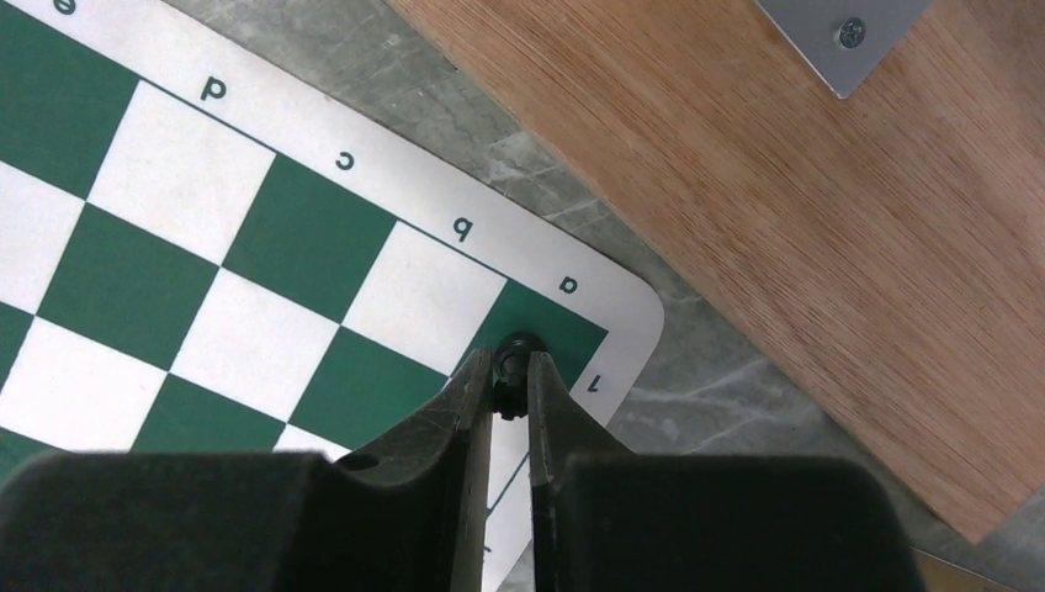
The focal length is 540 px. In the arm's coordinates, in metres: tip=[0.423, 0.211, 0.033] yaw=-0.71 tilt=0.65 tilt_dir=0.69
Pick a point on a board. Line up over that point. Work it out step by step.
Board: at (843, 215)
Where the gripper would land: (506, 337)
Gap right in the picture ≈ 0.103 m
Gap up in the picture ≈ 0.038 m
Picture right, in the arm's axes = (cos(yaw), sin(yaw)) = (cos(-0.71), sin(-0.71)) = (0.758, -0.652)
Picture up, in the arm's axes = (-sin(yaw), cos(yaw)) = (0.652, 0.758)
Move = gap right × picture right + gap up × picture up = 0.103 × (0.758, -0.652) + 0.038 × (0.652, 0.758) = (0.103, -0.038) m
Goal = tip + move = (0.423, 0.211) + (0.103, -0.038) = (0.526, 0.173) m
Distance to move = √(0.103² + (-0.038)²) = 0.110 m
Lined up to begin with (within 0.02 m)? 0.110 ≥ 0.02, so no
